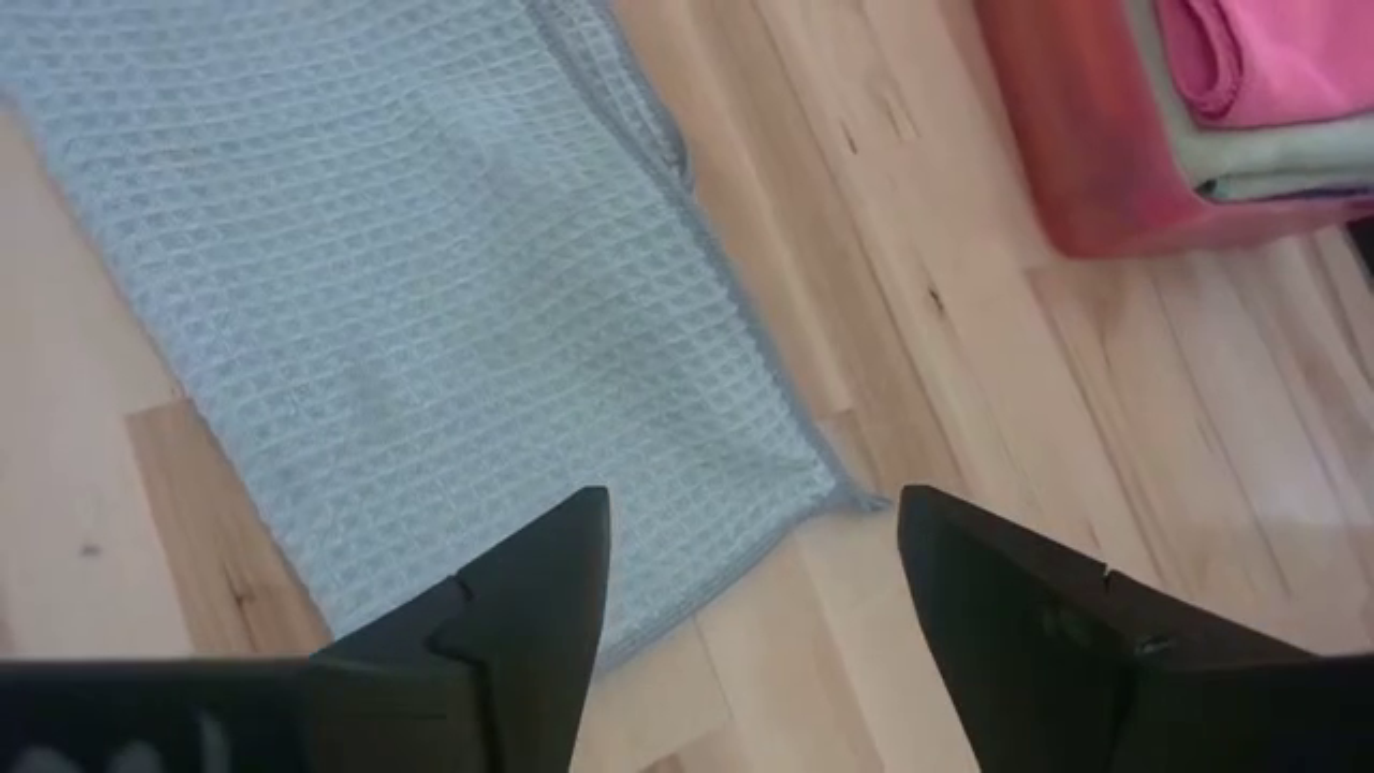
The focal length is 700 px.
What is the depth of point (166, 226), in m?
0.207
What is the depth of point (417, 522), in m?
0.210
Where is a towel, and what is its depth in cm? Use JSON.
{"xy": [1241, 164], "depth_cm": 27.2}
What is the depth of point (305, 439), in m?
0.205
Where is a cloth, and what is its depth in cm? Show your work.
Location: (389, 215)
Edge pixels: (196, 401), (650, 128)
Size in the image = √((650 − 196)² + (401 − 128)²) = 530 px
True size ≈ 17.8 cm
Distance = focal length × true size ÷ size in the image = 700 × 17.8 ÷ 530 = 23.5 cm
